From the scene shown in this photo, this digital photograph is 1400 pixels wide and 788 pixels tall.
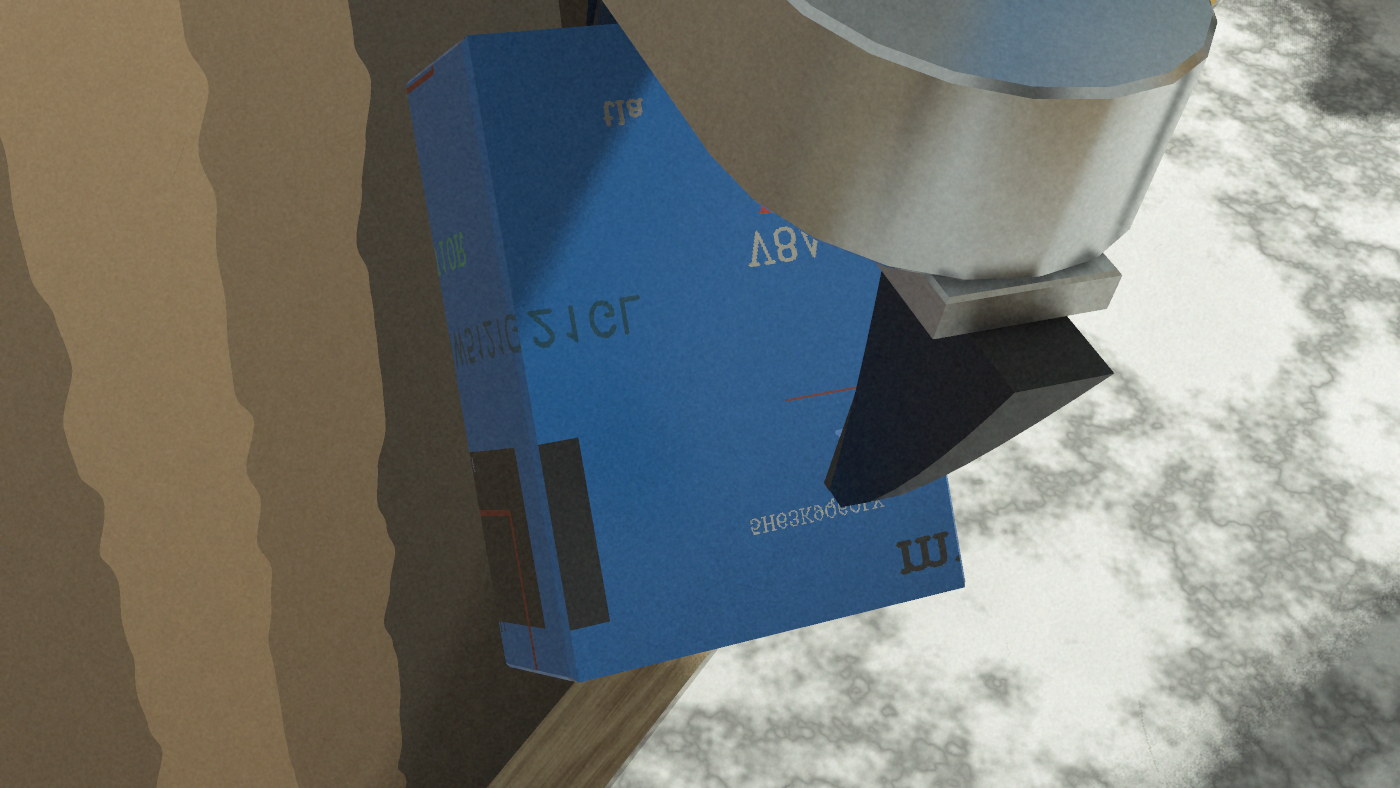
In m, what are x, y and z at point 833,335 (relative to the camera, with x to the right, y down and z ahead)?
(0.020, -0.009, 0.271)

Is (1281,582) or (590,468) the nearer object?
(590,468)

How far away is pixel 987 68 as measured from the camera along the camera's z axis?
17.8 cm

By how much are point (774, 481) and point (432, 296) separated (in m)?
0.816

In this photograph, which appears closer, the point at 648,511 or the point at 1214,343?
the point at 648,511

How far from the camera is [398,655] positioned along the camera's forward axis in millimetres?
1254

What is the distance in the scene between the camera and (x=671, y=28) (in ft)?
0.669

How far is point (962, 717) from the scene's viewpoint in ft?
1.707

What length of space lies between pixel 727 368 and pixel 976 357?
71 millimetres

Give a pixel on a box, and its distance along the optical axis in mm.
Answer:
(646,370), 258 mm

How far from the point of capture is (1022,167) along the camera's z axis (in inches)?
7.21

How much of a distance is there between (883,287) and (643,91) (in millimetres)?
64

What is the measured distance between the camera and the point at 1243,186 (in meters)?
0.703

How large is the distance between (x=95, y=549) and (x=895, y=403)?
73.3 centimetres

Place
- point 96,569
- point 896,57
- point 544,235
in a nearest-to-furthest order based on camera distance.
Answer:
1. point 896,57
2. point 544,235
3. point 96,569

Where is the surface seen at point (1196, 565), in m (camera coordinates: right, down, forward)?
(0.156, 0.054, 0.568)

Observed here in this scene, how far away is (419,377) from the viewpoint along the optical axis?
3.584 feet

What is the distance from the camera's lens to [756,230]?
0.267 m
